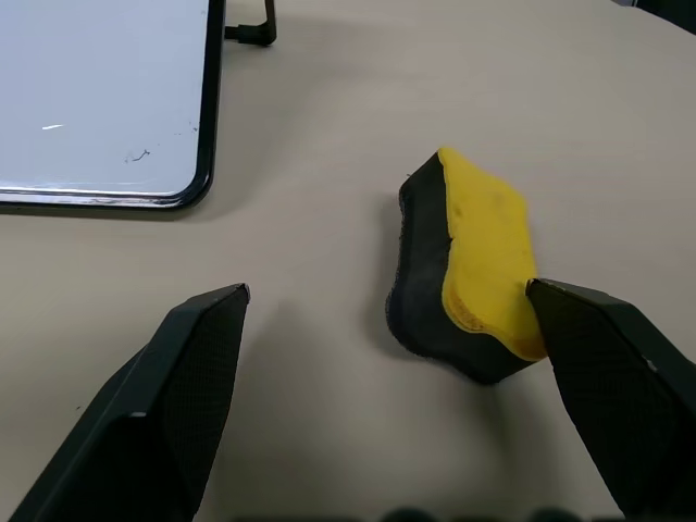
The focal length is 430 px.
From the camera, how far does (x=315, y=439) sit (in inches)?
3.66

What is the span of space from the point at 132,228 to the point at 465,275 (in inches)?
3.74

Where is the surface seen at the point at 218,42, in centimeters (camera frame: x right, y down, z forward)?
(-4.2, -7.3, 14.2)

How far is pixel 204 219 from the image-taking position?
132 millimetres

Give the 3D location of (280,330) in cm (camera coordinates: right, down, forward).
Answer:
(-1.6, 1.8, 11.0)

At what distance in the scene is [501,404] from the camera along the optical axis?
10.7 centimetres

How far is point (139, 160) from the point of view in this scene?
125 mm

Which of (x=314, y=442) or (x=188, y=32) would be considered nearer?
(x=314, y=442)

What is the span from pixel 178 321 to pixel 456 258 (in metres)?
0.07

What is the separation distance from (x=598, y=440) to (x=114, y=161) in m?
0.14

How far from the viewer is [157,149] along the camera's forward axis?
0.417 ft

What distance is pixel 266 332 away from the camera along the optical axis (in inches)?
4.28

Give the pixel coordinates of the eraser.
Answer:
(469, 261)

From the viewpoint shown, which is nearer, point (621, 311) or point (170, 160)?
point (621, 311)

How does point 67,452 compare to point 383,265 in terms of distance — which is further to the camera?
point 383,265

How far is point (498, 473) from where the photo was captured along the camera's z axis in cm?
9.5

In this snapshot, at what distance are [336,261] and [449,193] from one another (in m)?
0.04

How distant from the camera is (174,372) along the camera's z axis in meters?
0.06
